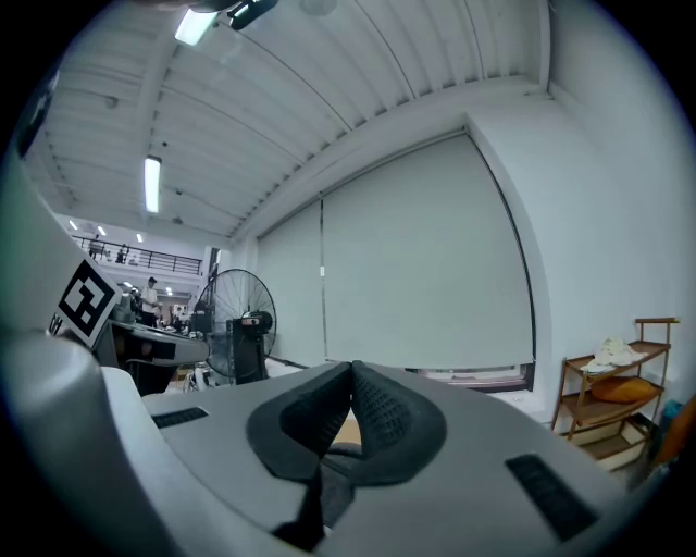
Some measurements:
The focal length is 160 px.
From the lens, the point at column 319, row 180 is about 7.0 feet away.
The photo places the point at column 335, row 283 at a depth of 6.3 feet.
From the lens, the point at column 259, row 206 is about 9.3 feet away.
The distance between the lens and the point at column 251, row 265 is 10.4 feet.
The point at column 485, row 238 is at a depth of 3.5 feet.
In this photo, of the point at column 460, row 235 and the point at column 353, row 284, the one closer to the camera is the point at column 460, row 235.
